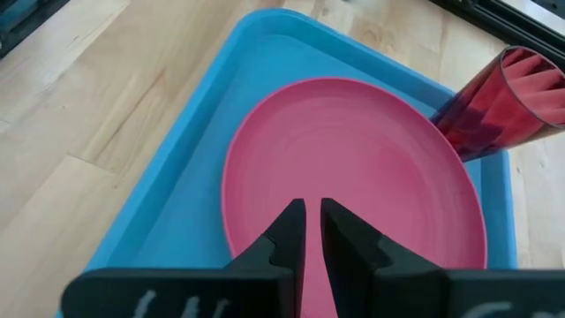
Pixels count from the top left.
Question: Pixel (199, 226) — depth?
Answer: 225 mm

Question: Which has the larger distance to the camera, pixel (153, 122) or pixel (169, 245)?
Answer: Pixel (153, 122)

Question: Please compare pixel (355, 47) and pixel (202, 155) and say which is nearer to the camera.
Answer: Pixel (202, 155)

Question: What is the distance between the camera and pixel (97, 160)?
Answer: 225 mm

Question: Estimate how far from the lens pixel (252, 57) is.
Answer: 307 mm

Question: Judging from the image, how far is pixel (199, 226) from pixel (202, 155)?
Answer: 62 mm

